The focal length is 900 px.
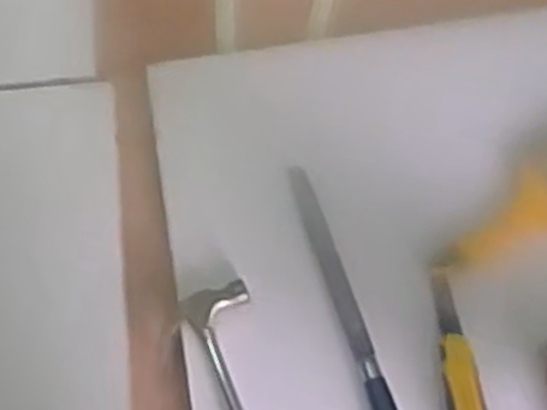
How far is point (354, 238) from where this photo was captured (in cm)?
84.9

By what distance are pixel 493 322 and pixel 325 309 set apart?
0.157m

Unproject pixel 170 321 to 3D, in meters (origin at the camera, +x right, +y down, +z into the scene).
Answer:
(-0.097, 0.109, 0.845)

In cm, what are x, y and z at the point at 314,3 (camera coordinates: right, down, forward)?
(4.5, -22.4, 98.9)

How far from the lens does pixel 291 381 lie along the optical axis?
32.55 inches

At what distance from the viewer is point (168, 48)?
2.919 ft

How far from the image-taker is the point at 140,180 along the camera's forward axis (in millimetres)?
877

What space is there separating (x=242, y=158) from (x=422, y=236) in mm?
183

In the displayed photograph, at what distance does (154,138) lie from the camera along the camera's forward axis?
2.897ft

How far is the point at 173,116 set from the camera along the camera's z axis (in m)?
0.857

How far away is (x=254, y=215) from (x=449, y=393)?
0.238 meters

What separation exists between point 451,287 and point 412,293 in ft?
0.136

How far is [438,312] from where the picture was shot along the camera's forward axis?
32.90 inches

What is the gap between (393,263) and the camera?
84.3cm

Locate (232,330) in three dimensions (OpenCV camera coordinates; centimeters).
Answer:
(-3.8, 11.5, 83.6)

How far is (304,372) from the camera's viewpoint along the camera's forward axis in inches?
32.62

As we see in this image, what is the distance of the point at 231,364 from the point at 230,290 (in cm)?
6.8
